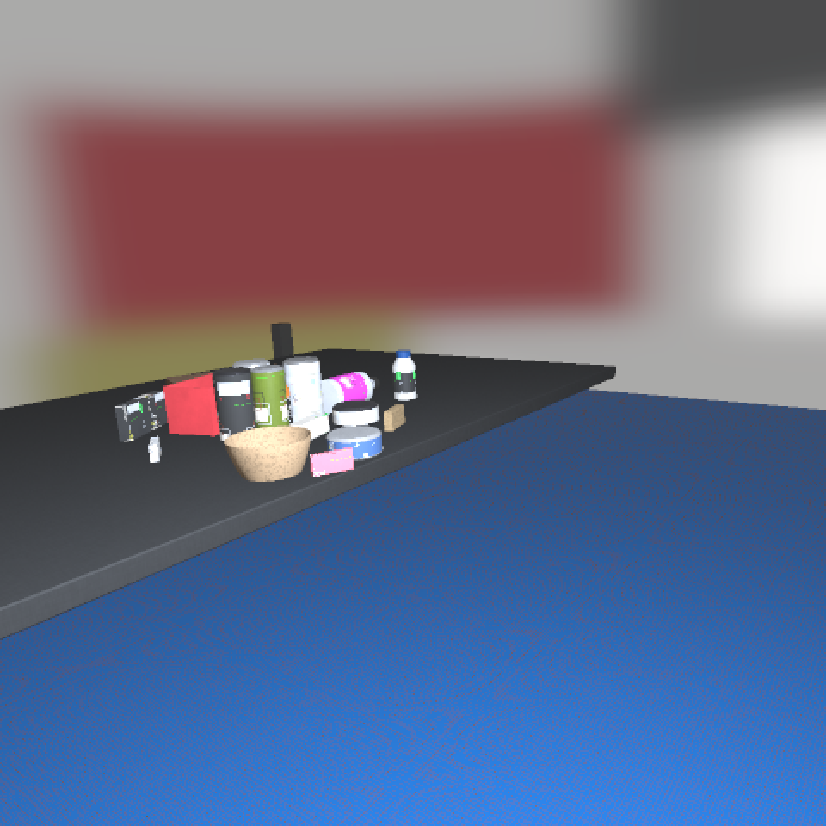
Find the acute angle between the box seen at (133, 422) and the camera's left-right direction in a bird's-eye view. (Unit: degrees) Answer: 84 degrees
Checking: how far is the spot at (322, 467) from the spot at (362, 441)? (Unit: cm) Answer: 8.1 cm
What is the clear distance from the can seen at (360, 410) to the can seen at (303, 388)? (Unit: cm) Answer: 1.9 cm
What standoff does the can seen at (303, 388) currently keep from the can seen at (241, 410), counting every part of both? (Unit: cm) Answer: 6.9 cm
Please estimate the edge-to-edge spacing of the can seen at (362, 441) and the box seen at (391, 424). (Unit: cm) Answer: 9.4 cm
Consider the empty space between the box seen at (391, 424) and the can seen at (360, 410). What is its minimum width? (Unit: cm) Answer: 3.5 cm
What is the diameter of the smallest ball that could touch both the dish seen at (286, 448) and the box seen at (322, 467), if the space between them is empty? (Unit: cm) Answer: 1.2 cm
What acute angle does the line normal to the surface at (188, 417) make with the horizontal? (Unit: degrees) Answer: 0 degrees
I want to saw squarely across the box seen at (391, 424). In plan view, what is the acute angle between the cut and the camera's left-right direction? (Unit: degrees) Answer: 20 degrees
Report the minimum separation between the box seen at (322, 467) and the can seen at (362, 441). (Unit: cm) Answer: 2.8 cm
